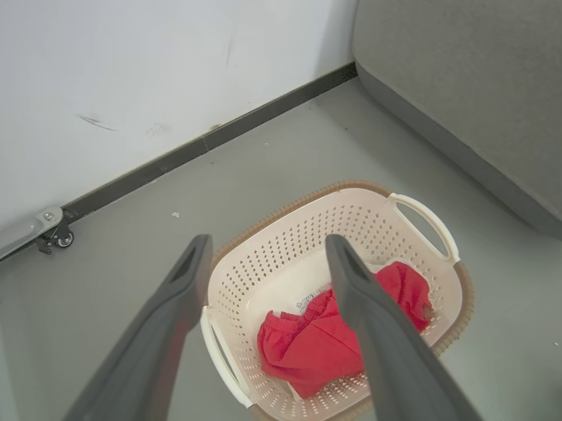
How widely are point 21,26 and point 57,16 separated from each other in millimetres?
43

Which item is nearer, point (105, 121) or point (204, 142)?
point (105, 121)

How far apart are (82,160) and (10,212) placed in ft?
0.525

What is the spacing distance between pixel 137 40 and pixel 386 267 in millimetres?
497

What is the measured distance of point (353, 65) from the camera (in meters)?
0.693

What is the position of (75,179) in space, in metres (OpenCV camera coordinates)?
(-0.381, -0.058, 0.512)

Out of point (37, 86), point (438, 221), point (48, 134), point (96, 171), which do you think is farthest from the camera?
point (96, 171)

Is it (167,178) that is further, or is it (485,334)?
(167,178)

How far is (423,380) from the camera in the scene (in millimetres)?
56

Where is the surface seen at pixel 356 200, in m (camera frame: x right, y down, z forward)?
(0.110, -0.014, 0.419)

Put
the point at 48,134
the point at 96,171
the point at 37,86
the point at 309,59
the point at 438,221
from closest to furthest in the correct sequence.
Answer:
the point at 438,221 < the point at 37,86 < the point at 48,134 < the point at 96,171 < the point at 309,59

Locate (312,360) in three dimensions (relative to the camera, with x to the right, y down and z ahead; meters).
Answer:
(0.038, 0.183, 0.351)

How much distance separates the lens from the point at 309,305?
0.443 meters

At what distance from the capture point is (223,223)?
555 mm

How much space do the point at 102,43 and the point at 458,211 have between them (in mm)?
652

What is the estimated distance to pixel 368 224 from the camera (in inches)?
17.64

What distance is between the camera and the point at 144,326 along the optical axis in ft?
0.223

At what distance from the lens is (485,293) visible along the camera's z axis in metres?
0.464

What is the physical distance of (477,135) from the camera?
0.433 m

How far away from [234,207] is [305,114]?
0.293 meters

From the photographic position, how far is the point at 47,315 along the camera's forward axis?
485 mm

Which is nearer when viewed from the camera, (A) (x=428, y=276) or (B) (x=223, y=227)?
(A) (x=428, y=276)

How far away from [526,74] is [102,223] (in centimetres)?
73.5
